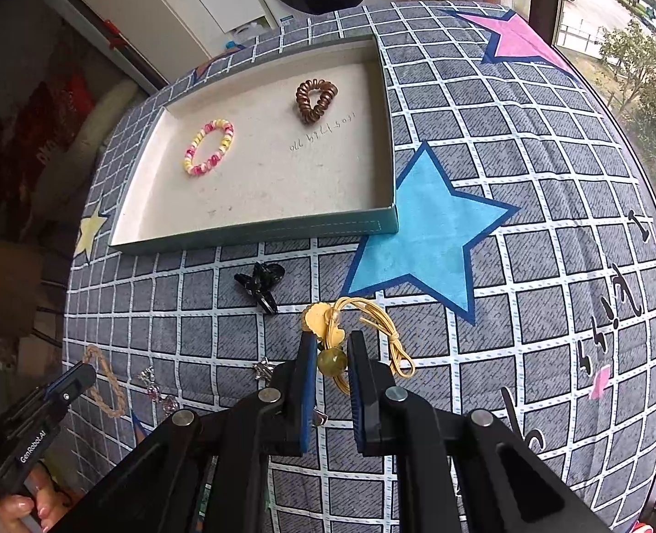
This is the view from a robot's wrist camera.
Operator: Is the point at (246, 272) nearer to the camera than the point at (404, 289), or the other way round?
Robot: The point at (404, 289), I think.
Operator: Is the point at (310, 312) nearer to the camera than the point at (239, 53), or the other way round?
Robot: The point at (310, 312), I think.
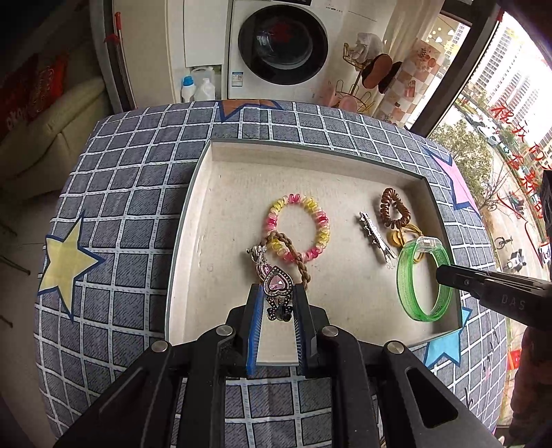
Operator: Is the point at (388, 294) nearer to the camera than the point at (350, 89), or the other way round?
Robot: The point at (388, 294), I think.
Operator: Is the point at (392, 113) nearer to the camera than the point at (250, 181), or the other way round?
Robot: The point at (250, 181), I think.
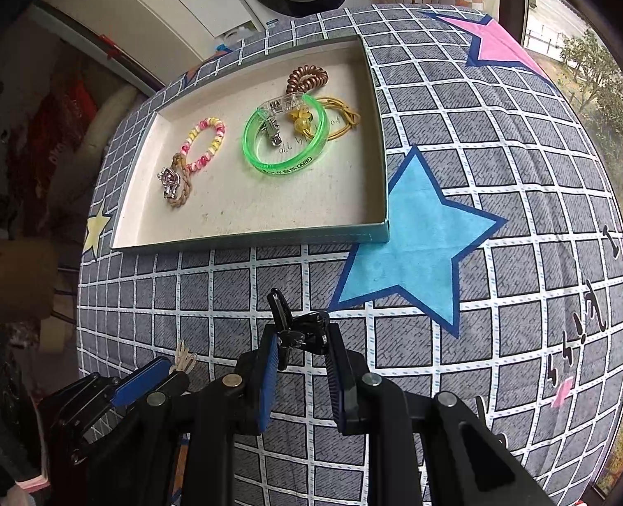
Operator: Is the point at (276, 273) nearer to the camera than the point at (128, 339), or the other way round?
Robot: The point at (276, 273), I think.
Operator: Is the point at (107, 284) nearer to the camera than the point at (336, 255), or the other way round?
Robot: The point at (336, 255), I think.
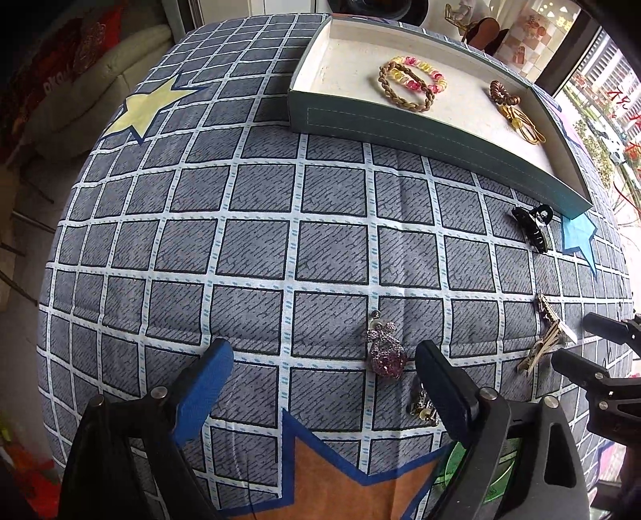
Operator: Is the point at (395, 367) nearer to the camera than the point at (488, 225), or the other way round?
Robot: The point at (395, 367), I think.
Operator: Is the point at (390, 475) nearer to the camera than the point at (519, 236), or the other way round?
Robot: The point at (390, 475), I think.
